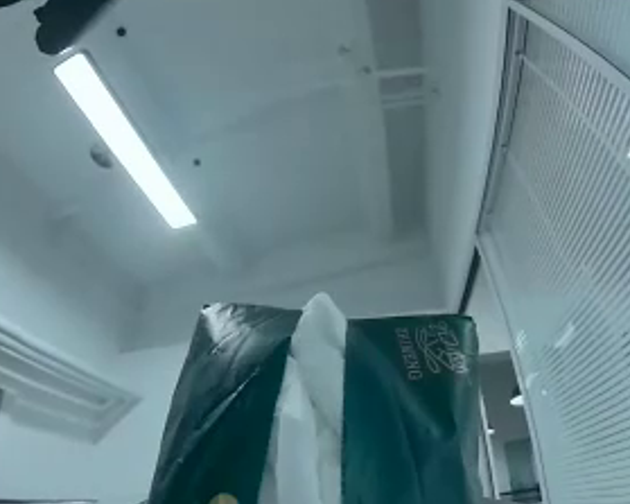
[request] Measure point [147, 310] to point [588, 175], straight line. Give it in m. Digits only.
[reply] 3.76
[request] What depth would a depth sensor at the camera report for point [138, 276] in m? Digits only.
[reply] 3.49
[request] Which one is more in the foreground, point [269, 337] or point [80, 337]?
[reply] point [269, 337]
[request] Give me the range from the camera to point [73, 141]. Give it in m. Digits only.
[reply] 2.26
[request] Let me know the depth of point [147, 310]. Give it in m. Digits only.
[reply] 3.44
